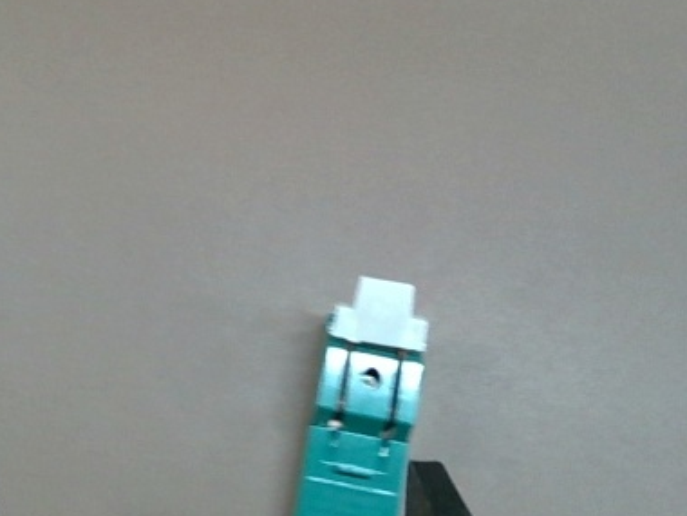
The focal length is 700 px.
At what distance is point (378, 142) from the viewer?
1.227ft

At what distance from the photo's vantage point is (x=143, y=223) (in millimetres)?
352

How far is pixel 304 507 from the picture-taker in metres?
0.29

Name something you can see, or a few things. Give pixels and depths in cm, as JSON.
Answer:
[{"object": "white slider", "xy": [376, 317], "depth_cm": 29.3}]

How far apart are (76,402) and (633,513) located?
26.2cm

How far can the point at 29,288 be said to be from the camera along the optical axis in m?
0.34

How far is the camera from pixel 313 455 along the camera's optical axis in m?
0.30

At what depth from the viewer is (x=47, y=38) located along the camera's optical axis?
1.233 feet

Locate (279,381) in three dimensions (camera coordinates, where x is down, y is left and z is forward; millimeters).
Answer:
(59, 31, 337)

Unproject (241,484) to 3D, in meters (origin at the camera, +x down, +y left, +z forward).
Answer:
(0.105, 0.048, 0.323)

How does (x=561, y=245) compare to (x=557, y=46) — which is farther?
(x=557, y=46)

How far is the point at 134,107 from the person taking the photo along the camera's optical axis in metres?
0.37

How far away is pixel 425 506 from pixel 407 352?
0.529 ft

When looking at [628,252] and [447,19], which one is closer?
[628,252]

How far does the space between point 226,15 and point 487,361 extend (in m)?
0.23

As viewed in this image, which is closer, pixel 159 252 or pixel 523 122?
pixel 159 252

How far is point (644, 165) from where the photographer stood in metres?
0.38

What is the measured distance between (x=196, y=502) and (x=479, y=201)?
0.20m
